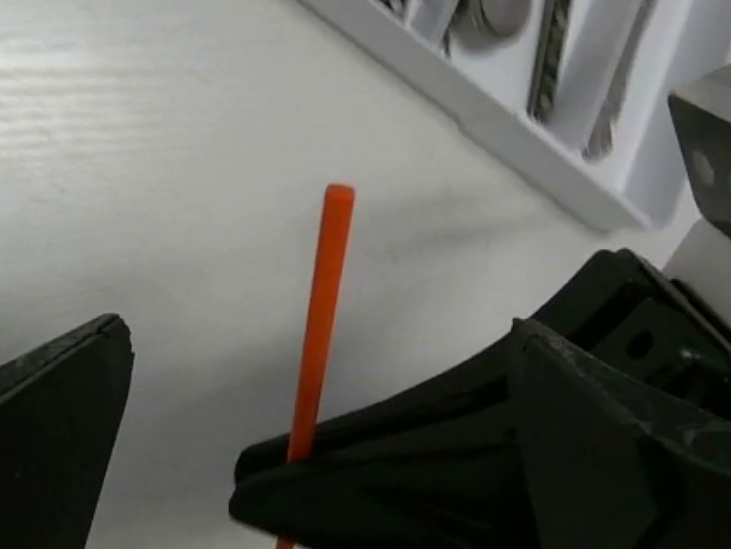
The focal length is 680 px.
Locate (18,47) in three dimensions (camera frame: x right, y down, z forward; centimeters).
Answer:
(-12.9, -8.4, 24.5)

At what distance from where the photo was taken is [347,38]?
12.53 inches

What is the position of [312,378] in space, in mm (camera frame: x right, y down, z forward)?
(-13, 26, 171)

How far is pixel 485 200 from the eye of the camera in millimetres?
375

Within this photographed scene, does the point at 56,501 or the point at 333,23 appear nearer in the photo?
the point at 56,501

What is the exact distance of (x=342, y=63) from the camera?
318 millimetres

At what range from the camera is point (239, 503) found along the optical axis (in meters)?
0.178

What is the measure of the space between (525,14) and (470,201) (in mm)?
100

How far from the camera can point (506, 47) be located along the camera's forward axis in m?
0.367

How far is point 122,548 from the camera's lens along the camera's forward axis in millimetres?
285

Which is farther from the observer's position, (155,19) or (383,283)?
(383,283)

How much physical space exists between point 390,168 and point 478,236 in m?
0.068

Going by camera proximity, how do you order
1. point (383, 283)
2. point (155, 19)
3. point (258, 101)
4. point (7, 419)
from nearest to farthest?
point (7, 419)
point (155, 19)
point (258, 101)
point (383, 283)

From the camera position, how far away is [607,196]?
36.9 centimetres

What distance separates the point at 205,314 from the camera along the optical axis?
0.295 m

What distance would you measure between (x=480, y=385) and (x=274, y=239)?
0.498ft

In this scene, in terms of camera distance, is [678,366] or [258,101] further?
[258,101]

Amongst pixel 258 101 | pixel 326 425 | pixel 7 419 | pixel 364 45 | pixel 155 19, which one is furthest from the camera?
pixel 364 45

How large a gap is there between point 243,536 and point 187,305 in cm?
11.2

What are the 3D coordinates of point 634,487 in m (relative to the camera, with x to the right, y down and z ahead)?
(0.034, 0.027, 0.086)

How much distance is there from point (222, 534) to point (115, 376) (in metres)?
0.197

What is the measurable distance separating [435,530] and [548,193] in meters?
0.259

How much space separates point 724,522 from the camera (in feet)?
0.218
